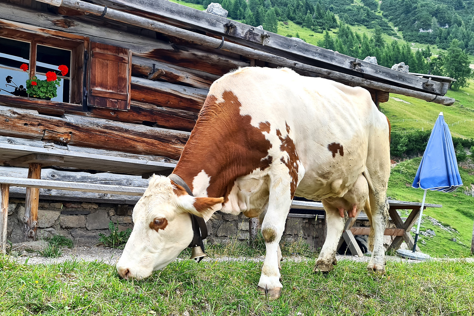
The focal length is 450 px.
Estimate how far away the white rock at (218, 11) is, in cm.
743.0
